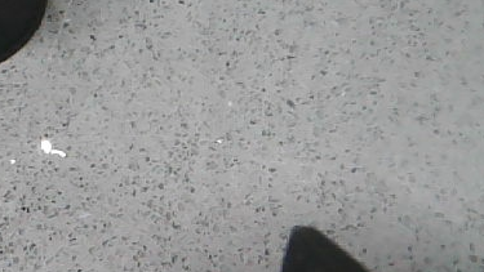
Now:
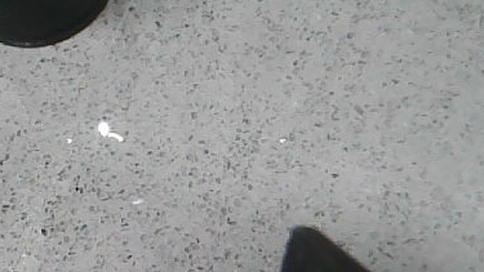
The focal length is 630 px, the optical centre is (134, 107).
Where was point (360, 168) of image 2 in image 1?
[296, 160]
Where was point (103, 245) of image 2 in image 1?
[53, 262]
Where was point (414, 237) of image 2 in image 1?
[352, 223]
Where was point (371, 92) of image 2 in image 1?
[301, 85]
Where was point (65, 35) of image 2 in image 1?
[2, 57]
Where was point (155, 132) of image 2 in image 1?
[96, 144]
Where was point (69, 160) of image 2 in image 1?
[13, 181]
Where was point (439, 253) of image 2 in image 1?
[376, 236]
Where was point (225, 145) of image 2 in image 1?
[165, 150]
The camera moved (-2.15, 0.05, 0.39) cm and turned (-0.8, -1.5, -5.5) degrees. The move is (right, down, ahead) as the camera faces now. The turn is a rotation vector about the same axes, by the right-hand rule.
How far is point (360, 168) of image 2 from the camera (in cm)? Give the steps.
Match in image 1: (296, 160)
Lens distortion: small
With the camera's turn undone = (296, 160) rotated by (0.8, 1.5, 5.5) degrees = (308, 168)
Shift in x = 308 − 360 = -52 px
Pixels from centre = 308 − 134 = 174 px
Depth = (focal length × move right − pixels from centre × move ahead) / shift = (630 × (-2.15) − 174 × 0.39) / (-52) = (-1354.5 − 67.86) / (-52) = -1422.36 / (-52) = 27.4 cm
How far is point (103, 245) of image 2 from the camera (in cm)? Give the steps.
Match in image 1: (53, 262)
Lens distortion: small
With the camera's turn undone = (53, 262) rotated by (0.8, 1.5, 5.5) degrees = (56, 245)
Shift in x = 56 − 103 = -47 px
Pixels from centre = 56 − 134 = -78 px
Depth = (focal length × move right − pixels from centre × move ahead) / shift = (630 × (-2.15) − (-78) × 0.39) / (-47) = (-1354.5 − (-30.42)) / (-47) = -1324.08 / (-47) = 28.2 cm
